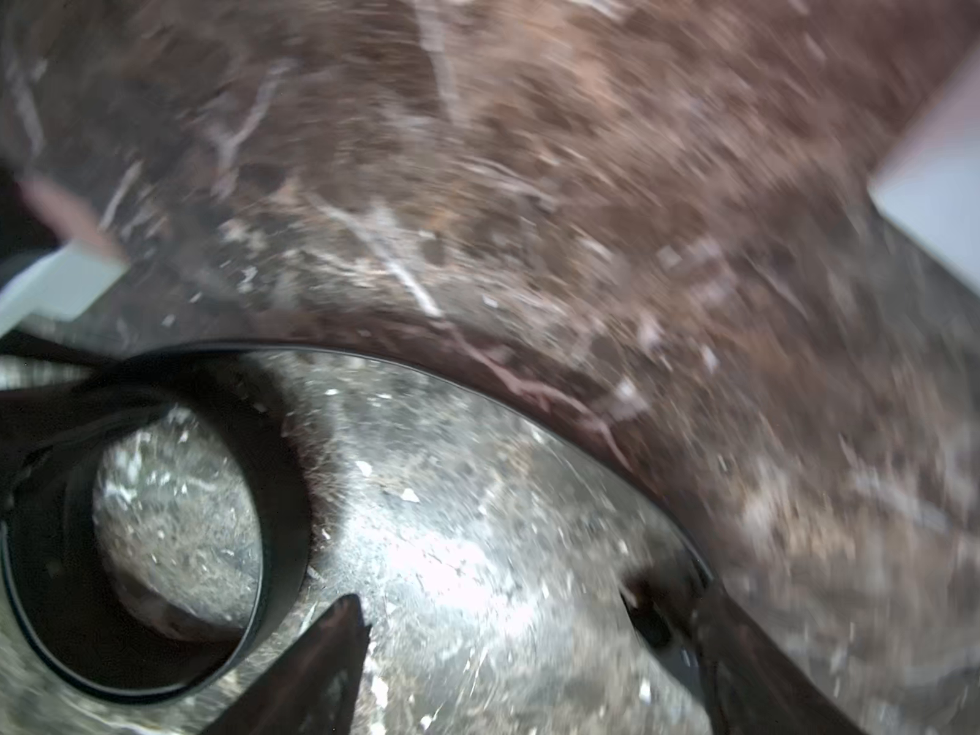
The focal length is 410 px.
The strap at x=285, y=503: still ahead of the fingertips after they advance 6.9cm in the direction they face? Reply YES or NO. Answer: YES
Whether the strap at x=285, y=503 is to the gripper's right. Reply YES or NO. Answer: NO
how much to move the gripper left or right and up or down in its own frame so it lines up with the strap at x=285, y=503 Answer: left: 12.3cm and down: 5.8cm
